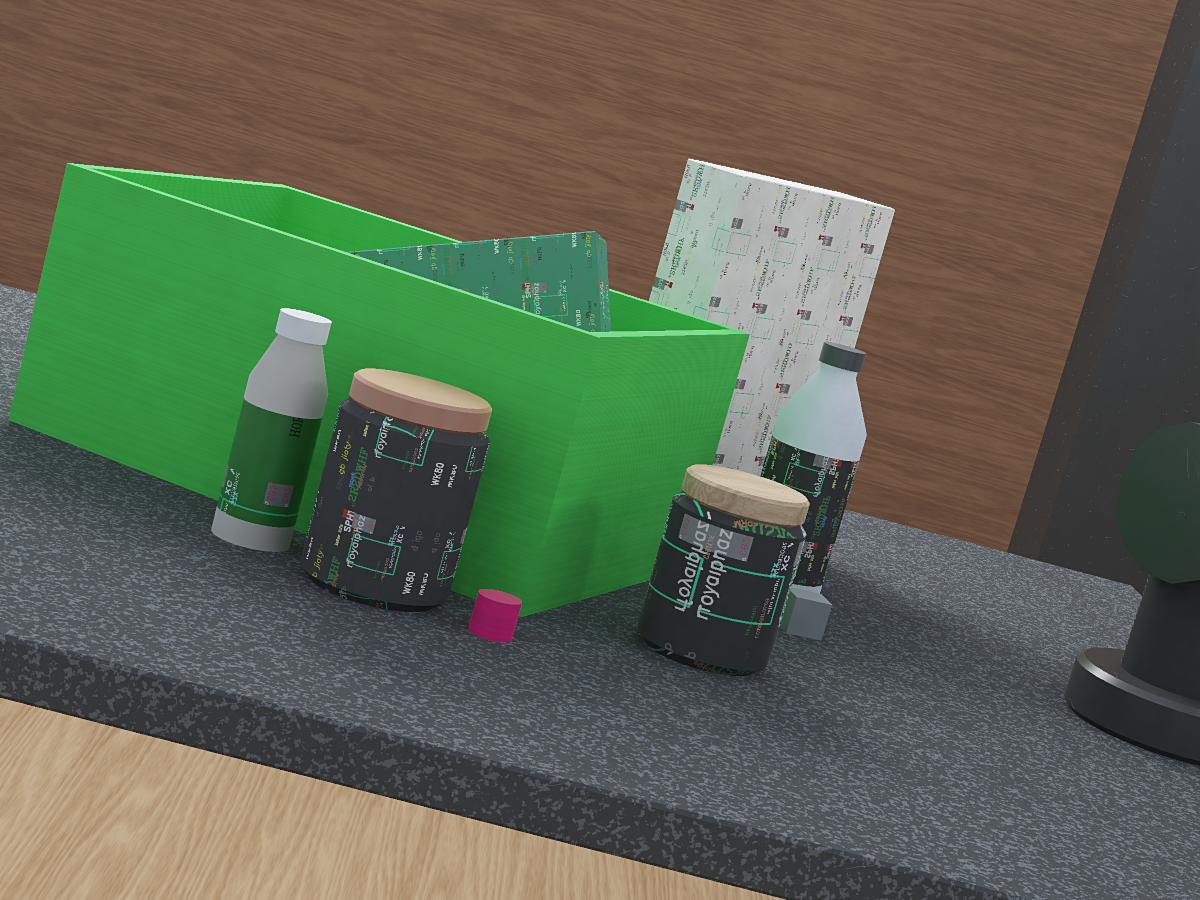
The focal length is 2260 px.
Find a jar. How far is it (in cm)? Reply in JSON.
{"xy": [723, 571], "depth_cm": 129.5}
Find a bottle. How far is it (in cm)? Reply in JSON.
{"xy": [275, 437], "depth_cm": 129.3}
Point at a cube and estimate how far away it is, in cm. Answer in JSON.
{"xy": [806, 614], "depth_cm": 145.8}
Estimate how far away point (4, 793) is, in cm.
257.4
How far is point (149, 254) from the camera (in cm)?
140.6
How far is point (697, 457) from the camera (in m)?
1.511
